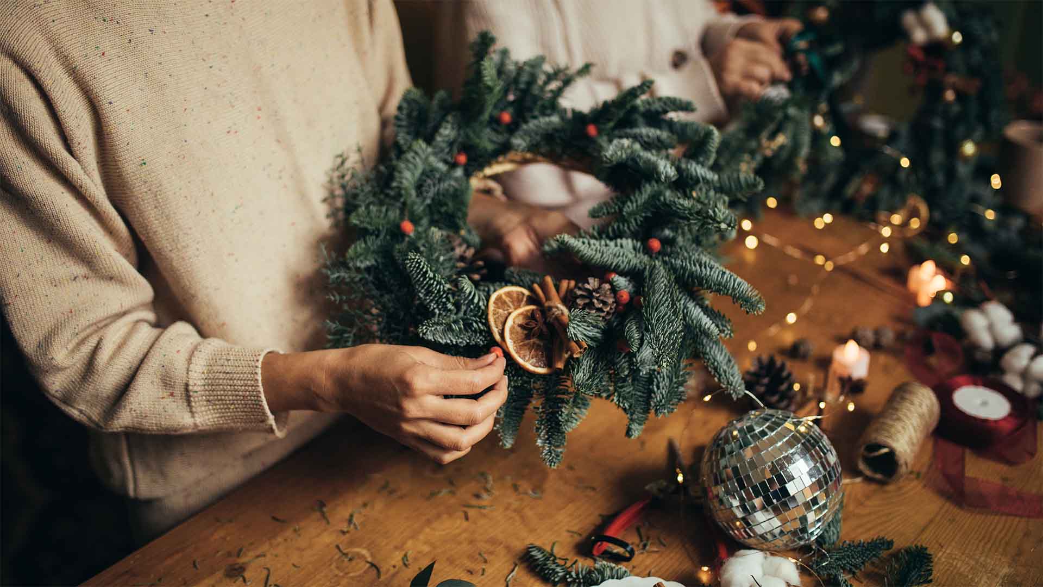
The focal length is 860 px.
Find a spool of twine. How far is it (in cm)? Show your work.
Position in the image: (898, 431)
Edge pixels: (870, 478), (926, 386)
Span in pixels = sqrt((926 - 870)^2 + (478 - 386)^2) = 108 px
Physical span: about 8.7 cm
Depth = focal length * physical span / span in pixels = 860 * 8.7 / 108 = 69.3 cm
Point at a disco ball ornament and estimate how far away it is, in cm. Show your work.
Position in the image: (772, 480)
Edge pixels: (720, 429), (822, 530)
Span in pixels = sqrt((822 - 720)^2 + (530 - 429)^2) = 144 px
Physical span: about 9.9 cm
Depth = focal length * physical span / span in pixels = 860 * 9.9 / 144 = 59.1 cm
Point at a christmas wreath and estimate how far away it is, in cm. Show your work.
Position in the image: (522, 306)
Edge pixels: (332, 181), (760, 309)
Span in pixels = sqrt((760 - 332)^2 + (309 - 181)^2) = 447 px
Physical span: about 34.2 cm
Depth = focal length * physical span / span in pixels = 860 * 34.2 / 447 = 65.8 cm
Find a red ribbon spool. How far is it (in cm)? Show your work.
Position in the image: (981, 426)
Edge pixels: (938, 402), (1034, 429)
Span in pixels = sqrt((1034 - 938)^2 + (429 - 402)^2) = 100 px
Physical span: about 8.4 cm
Depth = focal length * physical span / span in pixels = 860 * 8.4 / 100 = 72.2 cm
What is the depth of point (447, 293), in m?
0.62
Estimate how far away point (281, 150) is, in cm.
68.6
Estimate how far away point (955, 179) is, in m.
1.04
